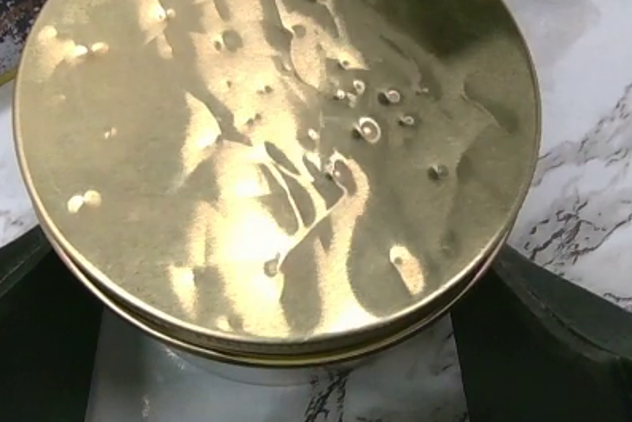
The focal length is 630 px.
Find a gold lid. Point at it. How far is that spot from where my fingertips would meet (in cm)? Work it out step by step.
Where the fingertips would meet: at (291, 233), depth ≈ 14.9 cm
Gold lid: at (276, 123), depth ≈ 9.4 cm
Forward = object depth - fingertip depth = 9.4 - 14.9 = -5.5 cm
Right of the fingertips ≈ 0.0 cm
Down from the fingertips ≈ -2.3 cm
Distance = sqrt(forward^2 + right^2 + down^2) = sqrt((-5.5)^2 + 0.0^2 + (-2.3)^2) = 6.0 cm
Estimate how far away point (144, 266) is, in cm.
8.3
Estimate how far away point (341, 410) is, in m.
0.138
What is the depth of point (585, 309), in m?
0.088
